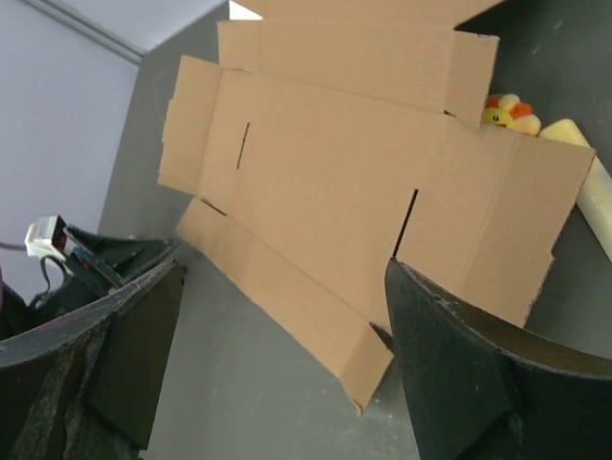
**From the fingertips, how far forward (along the gripper axis) is the box at (323, 169)?
A. 8.8 in
B. 5.5 in**
A

**right shift needed to reach the box at (323, 169)?
A. No
B. Yes**
B

